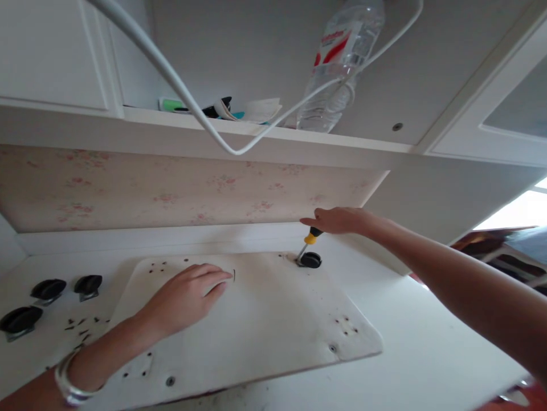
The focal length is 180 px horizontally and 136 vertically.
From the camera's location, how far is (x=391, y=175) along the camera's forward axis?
2.536ft

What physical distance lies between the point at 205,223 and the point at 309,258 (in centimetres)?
38.2

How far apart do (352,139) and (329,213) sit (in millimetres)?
188

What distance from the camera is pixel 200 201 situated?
0.553 m

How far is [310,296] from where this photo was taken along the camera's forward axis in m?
0.427

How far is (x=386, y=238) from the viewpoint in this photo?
0.269 m

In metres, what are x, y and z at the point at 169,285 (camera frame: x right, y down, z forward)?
(-0.158, 0.159, 0.245)

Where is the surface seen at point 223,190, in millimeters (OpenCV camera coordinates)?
(-165, -64, 551)

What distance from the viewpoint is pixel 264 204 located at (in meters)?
0.664

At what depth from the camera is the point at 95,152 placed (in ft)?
1.168

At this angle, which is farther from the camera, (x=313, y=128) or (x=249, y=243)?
(x=249, y=243)

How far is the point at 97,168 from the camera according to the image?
0.379m

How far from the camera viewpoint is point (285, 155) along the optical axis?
0.548 metres

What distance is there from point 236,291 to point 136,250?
33.4 cm

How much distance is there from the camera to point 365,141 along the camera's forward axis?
264mm

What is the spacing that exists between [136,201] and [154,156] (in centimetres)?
19.8

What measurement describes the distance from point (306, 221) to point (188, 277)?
27.3 cm

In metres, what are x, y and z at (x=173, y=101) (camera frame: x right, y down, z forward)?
(-0.168, -0.233, 0.272)

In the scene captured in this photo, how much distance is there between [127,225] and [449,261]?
0.749m
